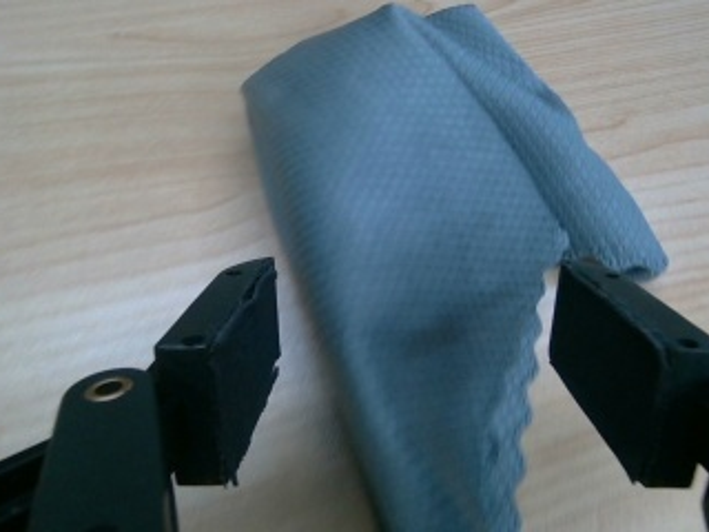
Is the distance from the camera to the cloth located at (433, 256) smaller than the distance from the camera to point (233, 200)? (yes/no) yes
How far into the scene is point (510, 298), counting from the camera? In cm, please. 13.2 centimeters
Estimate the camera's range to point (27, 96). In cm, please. 17.8 centimeters
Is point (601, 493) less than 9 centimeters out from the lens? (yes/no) no
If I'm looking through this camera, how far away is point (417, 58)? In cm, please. 16.1 centimeters
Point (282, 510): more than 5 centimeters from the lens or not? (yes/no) yes
